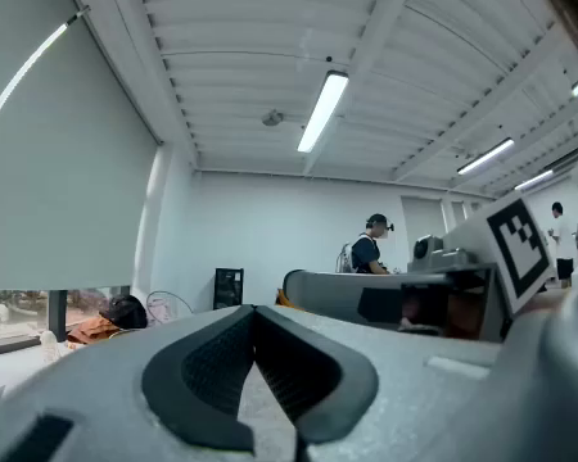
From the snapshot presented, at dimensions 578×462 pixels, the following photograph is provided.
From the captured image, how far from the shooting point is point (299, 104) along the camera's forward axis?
207.1 centimetres

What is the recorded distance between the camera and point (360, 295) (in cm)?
11.3

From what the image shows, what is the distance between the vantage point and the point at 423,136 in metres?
2.65

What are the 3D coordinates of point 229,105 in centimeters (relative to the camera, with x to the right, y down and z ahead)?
(-68.7, -152.8, 199.1)

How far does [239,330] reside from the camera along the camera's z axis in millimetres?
91

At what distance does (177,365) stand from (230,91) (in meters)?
2.44

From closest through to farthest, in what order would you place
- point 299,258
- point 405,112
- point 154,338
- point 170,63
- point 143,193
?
point 154,338 < point 170,63 < point 143,193 < point 405,112 < point 299,258

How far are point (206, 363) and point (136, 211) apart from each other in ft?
7.59

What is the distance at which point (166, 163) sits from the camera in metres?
2.05

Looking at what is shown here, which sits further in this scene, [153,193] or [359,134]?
[359,134]

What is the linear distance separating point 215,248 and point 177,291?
2.996 ft

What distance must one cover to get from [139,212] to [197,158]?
1588mm

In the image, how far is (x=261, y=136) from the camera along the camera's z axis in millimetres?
2669

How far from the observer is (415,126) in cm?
243.7

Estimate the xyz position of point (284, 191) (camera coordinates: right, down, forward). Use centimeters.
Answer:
(-7.1, -70.6, 345.4)

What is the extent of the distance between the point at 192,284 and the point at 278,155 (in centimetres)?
260.1

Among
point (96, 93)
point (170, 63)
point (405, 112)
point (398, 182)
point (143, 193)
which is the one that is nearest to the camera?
point (96, 93)

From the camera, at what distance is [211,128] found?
2.38 metres

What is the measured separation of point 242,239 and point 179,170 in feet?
4.84

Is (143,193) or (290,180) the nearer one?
(143,193)

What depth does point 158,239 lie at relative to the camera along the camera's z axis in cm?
191.6

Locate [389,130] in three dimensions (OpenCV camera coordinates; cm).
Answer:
(154.7, -144.4, 257.1)

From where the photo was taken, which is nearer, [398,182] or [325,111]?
[325,111]
